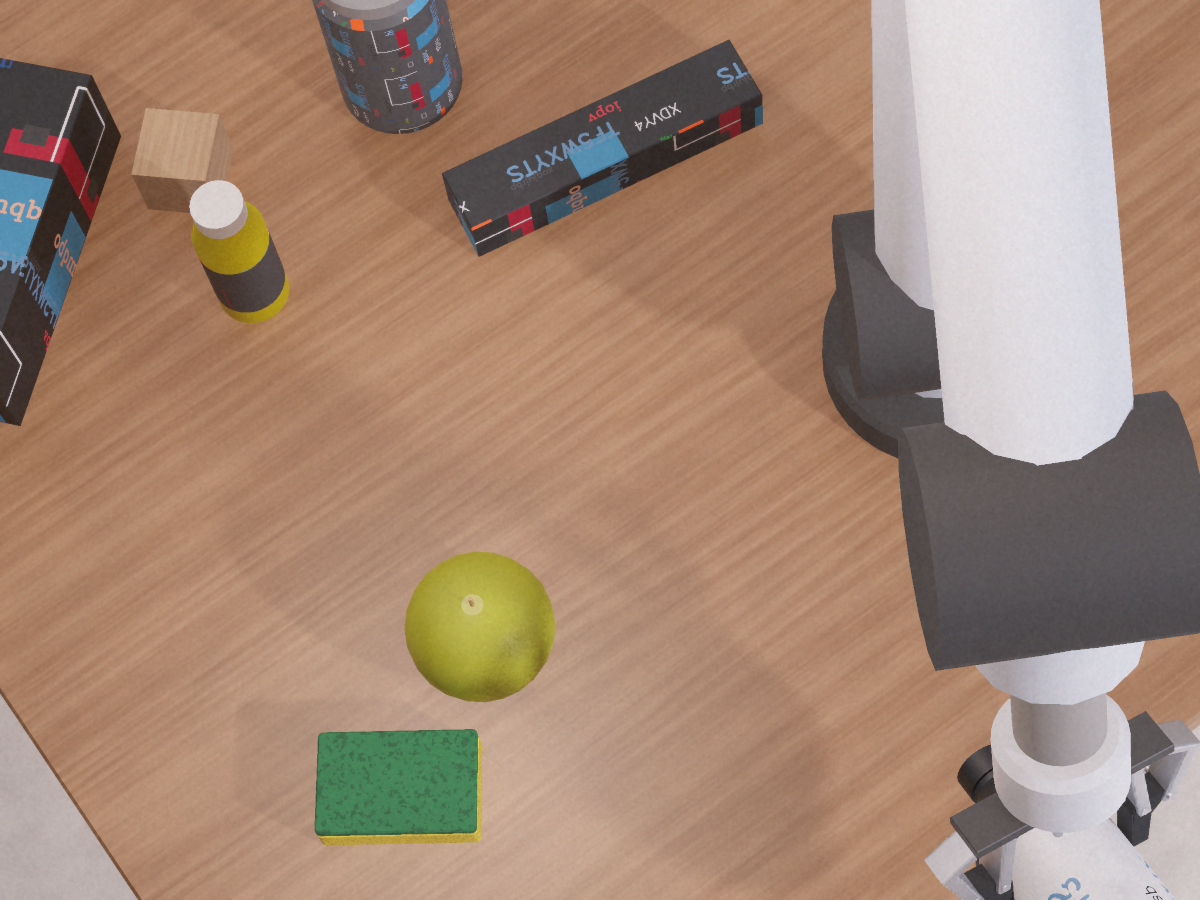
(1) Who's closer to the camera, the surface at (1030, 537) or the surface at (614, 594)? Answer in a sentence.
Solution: When the surface at (1030, 537) and the surface at (614, 594) are compared by distance to the camera, the closer is the surface at (1030, 537).
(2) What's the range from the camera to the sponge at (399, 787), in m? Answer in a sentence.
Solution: The depth of the sponge at (399, 787) is 1.45 metres.
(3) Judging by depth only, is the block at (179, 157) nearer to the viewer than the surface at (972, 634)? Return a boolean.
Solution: False
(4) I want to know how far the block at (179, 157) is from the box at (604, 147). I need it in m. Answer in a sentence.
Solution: Measured in 3D, the distance from the block at (179, 157) to the box at (604, 147) is 0.25 metres.
